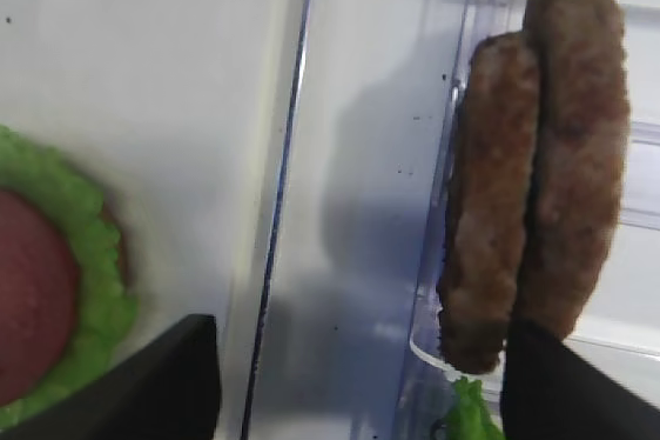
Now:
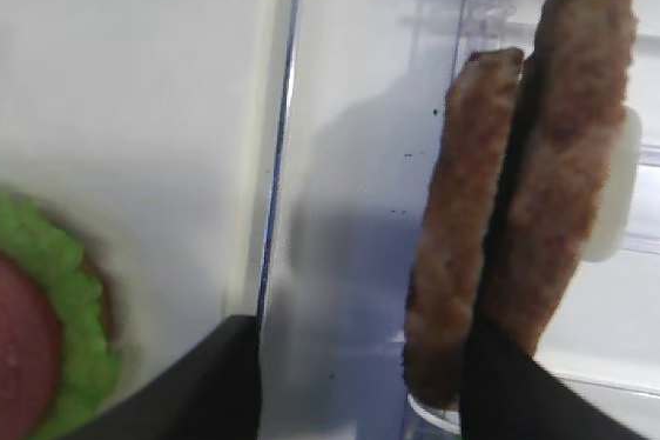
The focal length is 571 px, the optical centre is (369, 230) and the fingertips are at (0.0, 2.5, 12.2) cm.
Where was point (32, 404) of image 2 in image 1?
[50, 344]
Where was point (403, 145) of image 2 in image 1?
[412, 111]
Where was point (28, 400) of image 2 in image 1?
[47, 340]
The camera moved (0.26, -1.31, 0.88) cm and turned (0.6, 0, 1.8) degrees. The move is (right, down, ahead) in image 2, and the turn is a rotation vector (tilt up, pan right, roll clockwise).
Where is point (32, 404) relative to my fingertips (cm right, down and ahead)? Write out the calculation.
Same point in image 1: (50, 344)
Lens distortion: small
Corrected for the turn = (50, 344) rotated by (-0.6, 0, -1.8) degrees = (53, 360)
Shift in y = 360 - 404 = -44 px
Pixels from centre = 360 - 230 = 130 px
Depth = (focal length * move down - pixels from centre * move ahead) / shift = (571 * (-1.31) - 130 * 0.88) / (-44) = (-748.01 - 114.4) / (-44) = -862.41 / (-44) = 19.6 cm
Right of the camera ~ -11.4 cm
Down from the camera ~ 5.9 cm
Offset = (right, down, depth) - fingertips = (-11.4, 5.9, 19.6) - (0.0, 2.5, 12.2) = (-11.4, 3.4, 7.4) cm
Is that point where the fingertips would close? no
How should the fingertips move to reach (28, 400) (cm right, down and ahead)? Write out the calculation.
Same point in image 1: (47, 340)
Lens distortion: small
Corrected for the turn = (47, 340) rotated by (-0.6, 0, -1.8) degrees = (50, 356)
Shift in y = 356 - 400 = -44 px
Pixels from centre = 356 - 230 = 126 px
Depth = (focal length * move down - pixels from centre * move ahead) / shift = (571 * (-1.31) - 126 * 0.88) / (-44) = (-748.01 - 110.88) / (-44) = -858.89 / (-44) = 19.5 cm
Right of the camera ~ -11.5 cm
Down from the camera ~ 5.7 cm
Offset = (right, down, depth) - fingertips = (-11.5, 5.7, 19.5) - (0.0, 2.5, 12.2) = (-11.5, 3.2, 7.3) cm
Is that point where the fingertips would close? no
